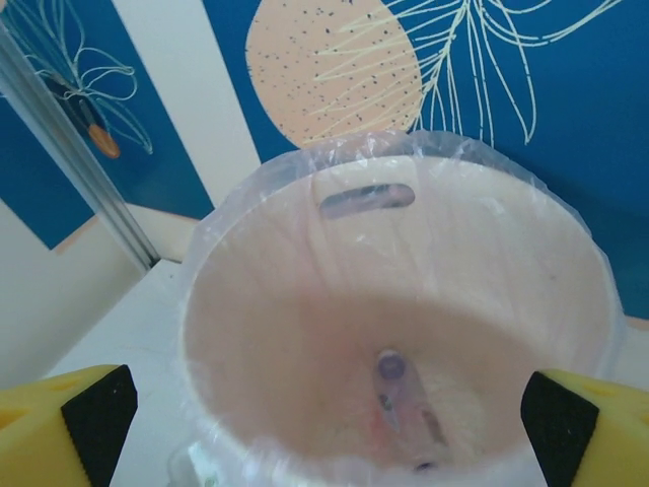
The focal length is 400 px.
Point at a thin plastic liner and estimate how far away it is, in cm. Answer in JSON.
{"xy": [416, 244], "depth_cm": 37.6}
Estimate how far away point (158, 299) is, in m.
0.72
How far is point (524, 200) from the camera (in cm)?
27.8
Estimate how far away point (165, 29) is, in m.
0.40
